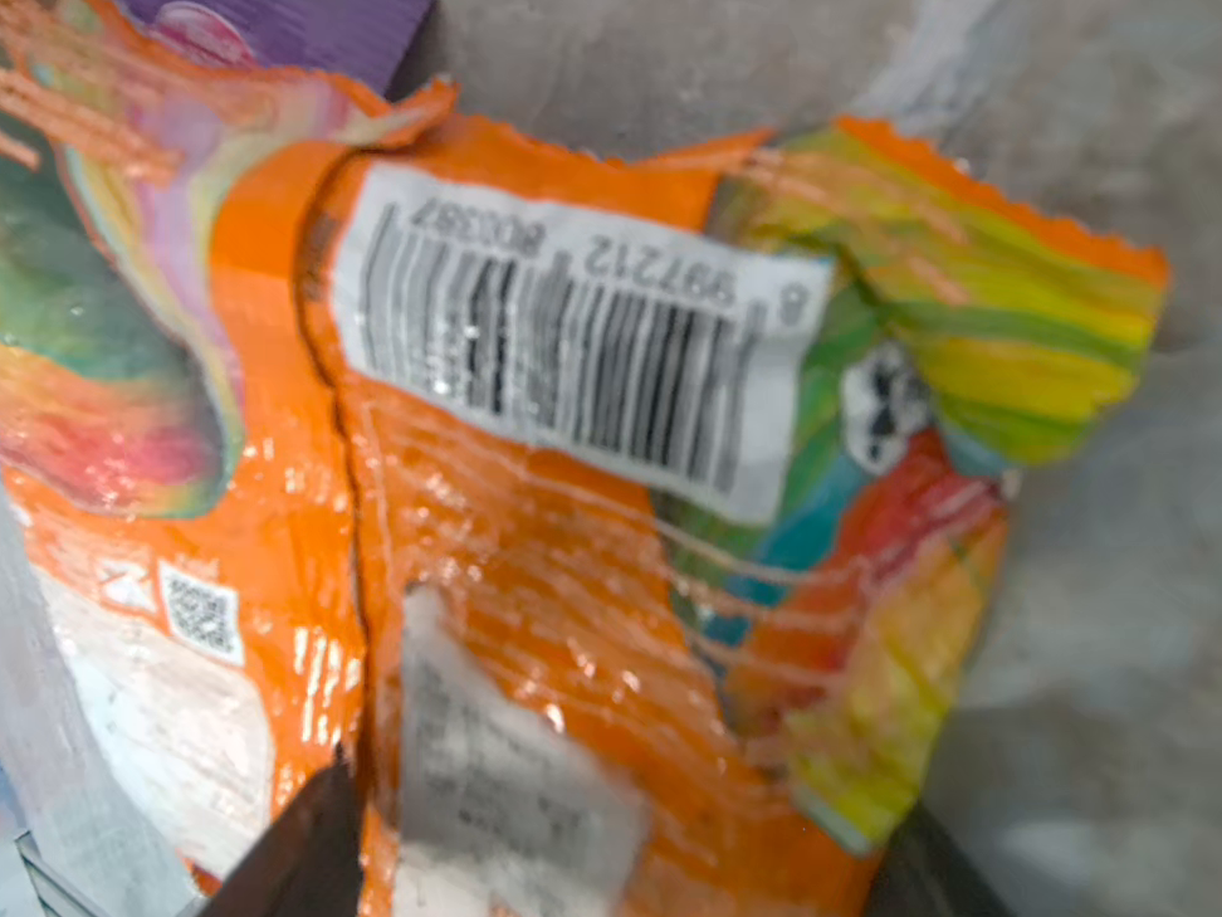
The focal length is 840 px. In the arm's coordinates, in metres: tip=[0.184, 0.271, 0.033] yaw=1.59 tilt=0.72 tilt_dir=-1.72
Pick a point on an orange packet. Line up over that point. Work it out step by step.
Orange packet: pixel (571, 496)
Spot straight below the gripper: (593, 819)
Error right in the image ≈ 0.009 m (as if seen from straight overhead; perspective puts the point's pixel left of the landing spot)
Error up in the image ≈ 0.047 m
Image right, in the arm's axes = (cos(yaw), sin(yaw)) = (cos(1.59), sin(1.59)) = (-0.019, 1.000)
Image up, in the arm's axes = (-sin(yaw), cos(yaw)) = (-1.000, -0.019)
Move = error right * image right + error up * image up = 0.009 * (-0.019, 1.000) + 0.047 * (-1.000, -0.019) = (-0.047, 0.008) m
New position = tip + move = (0.184, 0.271) + (-0.047, 0.008) = (0.137, 0.279) m
Distance to move = sqrt((-0.047)^2 + 0.008^2) = 0.048 m
Lined up before the move (within 0.02 m)? 0.048 >= 0.02, so no
